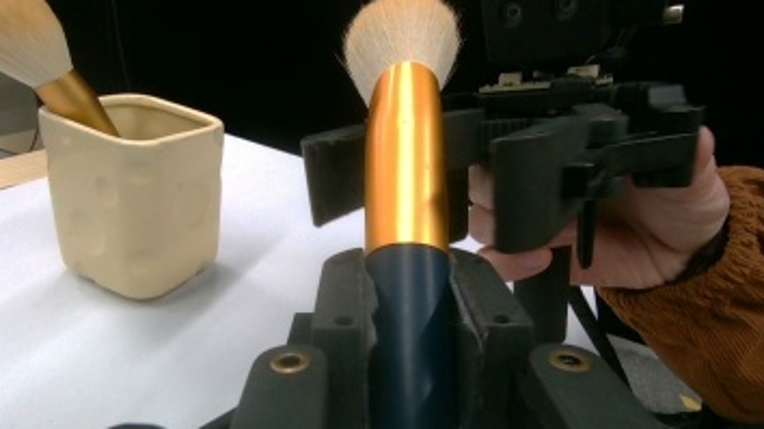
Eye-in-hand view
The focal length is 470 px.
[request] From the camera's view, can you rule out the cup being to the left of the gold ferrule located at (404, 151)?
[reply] no
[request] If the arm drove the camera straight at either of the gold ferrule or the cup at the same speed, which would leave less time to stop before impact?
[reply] the gold ferrule
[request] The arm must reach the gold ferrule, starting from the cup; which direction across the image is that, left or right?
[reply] right
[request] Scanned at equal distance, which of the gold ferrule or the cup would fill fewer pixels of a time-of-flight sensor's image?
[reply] the gold ferrule
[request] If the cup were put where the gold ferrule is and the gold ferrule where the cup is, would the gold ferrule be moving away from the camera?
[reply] yes
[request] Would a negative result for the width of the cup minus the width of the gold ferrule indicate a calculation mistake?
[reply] yes
